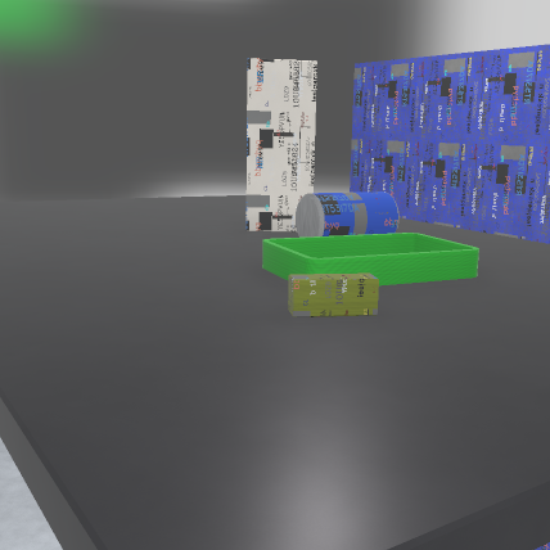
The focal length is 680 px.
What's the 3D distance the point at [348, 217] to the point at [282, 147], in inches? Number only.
7.0
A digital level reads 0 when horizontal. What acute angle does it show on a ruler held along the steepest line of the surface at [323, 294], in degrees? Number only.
90
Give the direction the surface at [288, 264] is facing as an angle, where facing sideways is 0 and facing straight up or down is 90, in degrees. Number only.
0
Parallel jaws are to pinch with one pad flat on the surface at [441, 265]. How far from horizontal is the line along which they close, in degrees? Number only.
0
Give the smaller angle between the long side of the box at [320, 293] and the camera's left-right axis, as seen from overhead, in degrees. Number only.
9
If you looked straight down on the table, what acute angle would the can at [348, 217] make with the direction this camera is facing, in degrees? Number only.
61
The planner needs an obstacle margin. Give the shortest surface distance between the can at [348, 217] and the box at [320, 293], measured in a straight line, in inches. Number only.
10.9
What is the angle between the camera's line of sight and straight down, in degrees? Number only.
78
